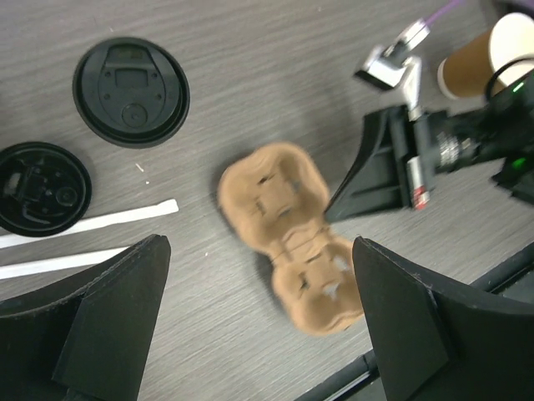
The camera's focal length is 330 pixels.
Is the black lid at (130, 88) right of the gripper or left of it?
left

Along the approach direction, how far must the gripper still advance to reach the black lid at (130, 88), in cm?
14.9 centimetres

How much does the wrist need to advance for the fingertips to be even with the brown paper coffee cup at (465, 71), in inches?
12.2 inches

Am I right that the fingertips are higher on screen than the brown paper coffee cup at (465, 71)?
no

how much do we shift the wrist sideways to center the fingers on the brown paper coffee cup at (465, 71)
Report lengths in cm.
right 25.9 centimetres

